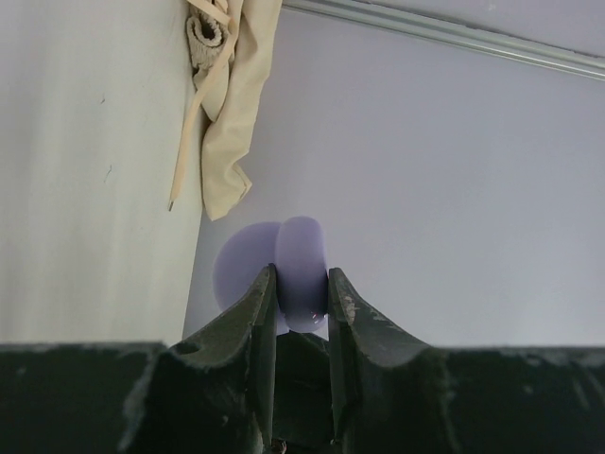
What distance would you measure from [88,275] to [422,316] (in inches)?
25.16

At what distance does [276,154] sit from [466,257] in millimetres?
440

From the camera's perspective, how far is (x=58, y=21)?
0.686 feet

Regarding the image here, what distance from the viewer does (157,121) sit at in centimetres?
38.2

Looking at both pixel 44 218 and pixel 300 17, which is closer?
pixel 44 218

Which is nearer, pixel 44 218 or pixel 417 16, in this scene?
pixel 44 218

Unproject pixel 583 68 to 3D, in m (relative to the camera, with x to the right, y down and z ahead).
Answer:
(0.540, -0.309, 0.715)

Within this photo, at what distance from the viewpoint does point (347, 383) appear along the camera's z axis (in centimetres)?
8.8

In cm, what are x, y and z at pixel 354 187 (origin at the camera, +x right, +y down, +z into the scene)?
(9.1, -7.7, 73.7)

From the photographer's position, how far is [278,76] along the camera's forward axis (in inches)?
28.17

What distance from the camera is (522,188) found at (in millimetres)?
750

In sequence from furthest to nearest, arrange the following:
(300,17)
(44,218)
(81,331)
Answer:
1. (300,17)
2. (81,331)
3. (44,218)

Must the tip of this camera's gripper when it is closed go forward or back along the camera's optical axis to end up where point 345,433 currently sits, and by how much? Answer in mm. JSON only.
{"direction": "back", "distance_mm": 55}

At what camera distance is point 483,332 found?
769 mm

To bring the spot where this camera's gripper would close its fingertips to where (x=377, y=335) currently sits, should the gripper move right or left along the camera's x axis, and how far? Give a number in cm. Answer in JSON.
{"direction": "right", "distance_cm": 1.8}

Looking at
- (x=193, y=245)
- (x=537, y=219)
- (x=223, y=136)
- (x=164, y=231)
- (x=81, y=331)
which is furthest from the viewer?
(x=537, y=219)

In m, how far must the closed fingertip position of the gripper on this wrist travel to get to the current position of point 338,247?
0.599

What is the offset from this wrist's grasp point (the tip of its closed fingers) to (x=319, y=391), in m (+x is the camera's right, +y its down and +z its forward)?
(0.010, 0.093, 0.100)

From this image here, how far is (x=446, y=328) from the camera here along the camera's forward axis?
0.766 m

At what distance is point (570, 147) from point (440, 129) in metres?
0.276

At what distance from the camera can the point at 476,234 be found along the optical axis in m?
0.754

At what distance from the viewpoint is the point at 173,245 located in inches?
20.76

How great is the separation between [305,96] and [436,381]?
734mm

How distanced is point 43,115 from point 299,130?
0.545 metres

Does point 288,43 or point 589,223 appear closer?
point 288,43

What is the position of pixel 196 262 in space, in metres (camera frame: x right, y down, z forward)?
(-0.220, 0.071, 0.720)

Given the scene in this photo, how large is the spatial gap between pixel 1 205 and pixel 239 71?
367mm
